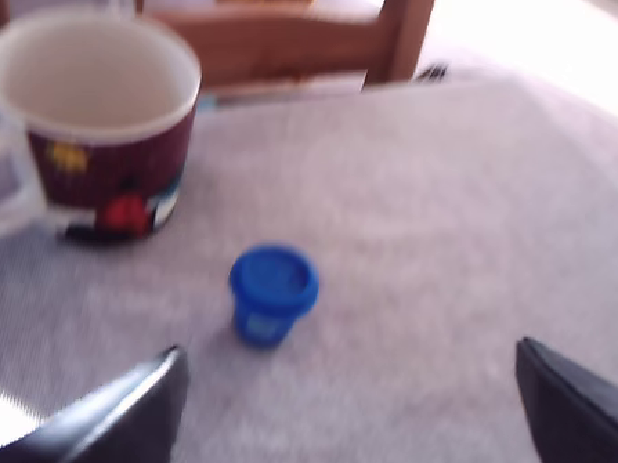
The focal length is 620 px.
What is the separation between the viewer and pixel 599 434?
97 millimetres

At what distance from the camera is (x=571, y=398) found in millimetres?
104

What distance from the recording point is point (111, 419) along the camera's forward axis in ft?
0.328

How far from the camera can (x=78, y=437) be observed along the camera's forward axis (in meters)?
0.094

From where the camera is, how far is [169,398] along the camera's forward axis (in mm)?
121

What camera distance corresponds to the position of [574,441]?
0.105 metres

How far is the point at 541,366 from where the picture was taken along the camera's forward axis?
11.6 cm

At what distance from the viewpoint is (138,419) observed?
10.8cm
